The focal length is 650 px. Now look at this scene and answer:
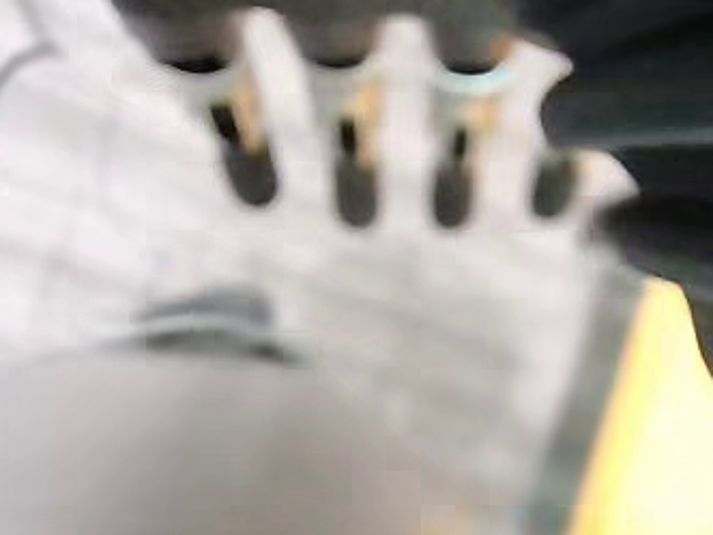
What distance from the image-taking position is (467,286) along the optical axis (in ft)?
2.175

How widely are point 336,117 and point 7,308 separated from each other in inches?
19.05

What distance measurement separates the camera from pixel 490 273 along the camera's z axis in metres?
0.672

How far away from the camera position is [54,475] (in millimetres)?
154

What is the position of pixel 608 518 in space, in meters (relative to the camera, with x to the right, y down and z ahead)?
(0.184, 0.183, 0.446)

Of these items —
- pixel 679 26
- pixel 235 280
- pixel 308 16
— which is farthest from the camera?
pixel 235 280

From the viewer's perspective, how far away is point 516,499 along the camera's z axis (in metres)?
0.637

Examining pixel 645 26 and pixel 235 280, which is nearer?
pixel 645 26

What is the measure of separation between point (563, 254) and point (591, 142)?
0.655m

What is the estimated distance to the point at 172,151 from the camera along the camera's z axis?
0.601 m

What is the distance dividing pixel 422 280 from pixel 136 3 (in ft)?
1.821

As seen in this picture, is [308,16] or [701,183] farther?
[308,16]

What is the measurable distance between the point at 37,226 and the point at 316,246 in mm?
240

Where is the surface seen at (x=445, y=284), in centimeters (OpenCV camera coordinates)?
(9.1, 1.8, 65.6)

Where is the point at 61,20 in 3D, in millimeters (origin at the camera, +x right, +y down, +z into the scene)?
(-252, -208, 592)

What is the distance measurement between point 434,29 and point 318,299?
1.698ft

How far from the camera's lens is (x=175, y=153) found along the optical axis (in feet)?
1.974

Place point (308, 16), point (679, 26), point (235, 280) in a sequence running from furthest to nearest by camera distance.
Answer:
point (235, 280), point (308, 16), point (679, 26)

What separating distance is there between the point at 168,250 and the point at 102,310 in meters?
0.078

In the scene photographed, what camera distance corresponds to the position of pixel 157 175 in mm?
594

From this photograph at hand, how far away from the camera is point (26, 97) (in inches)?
22.52

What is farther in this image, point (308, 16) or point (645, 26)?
point (308, 16)

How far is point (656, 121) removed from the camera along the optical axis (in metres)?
0.063
